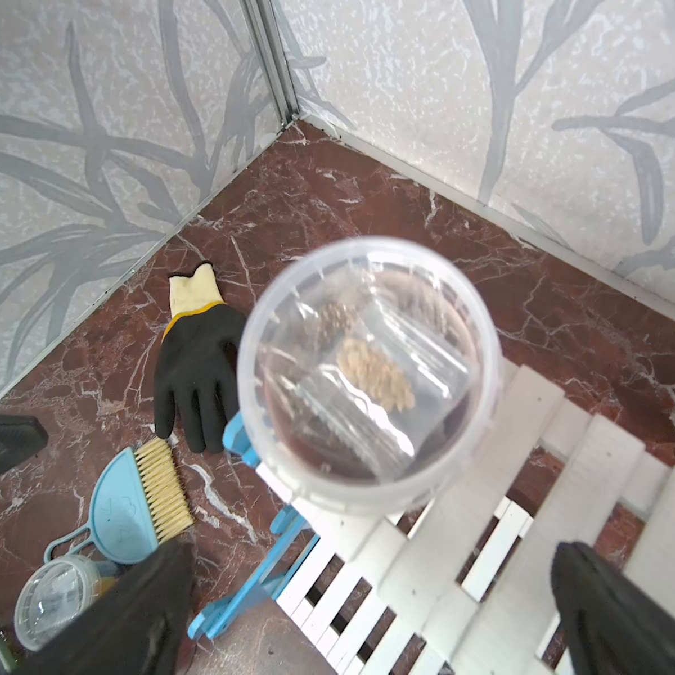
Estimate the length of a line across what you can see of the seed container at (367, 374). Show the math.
Real size ≈ 6.4 cm
Edge pixels: (237, 368), (499, 381)
Size in the image = √((499 − 237)² + (381 − 368)²) = 262 px
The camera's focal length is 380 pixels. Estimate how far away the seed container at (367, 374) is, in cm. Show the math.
Distance from the camera = focal length × real size ÷ size in the image = 380 × 6.4 ÷ 262 = 9.3 cm
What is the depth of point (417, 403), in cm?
9.3
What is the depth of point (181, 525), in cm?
40.7
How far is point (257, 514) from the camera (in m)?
0.41
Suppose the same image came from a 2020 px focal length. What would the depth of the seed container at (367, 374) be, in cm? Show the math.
Distance from the camera = focal length × real size ÷ size in the image = 2020 × 6.4 ÷ 262 = 49.3 cm
